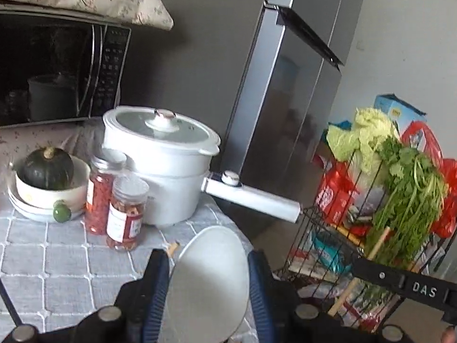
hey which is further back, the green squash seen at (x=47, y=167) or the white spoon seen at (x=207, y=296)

The green squash is further.

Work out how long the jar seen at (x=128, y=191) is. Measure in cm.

Somewhere around 12.6 cm.

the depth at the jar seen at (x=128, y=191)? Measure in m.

Its depth is about 0.424 m.

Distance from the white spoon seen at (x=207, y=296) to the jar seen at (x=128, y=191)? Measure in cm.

Somewhere around 33.3 cm.

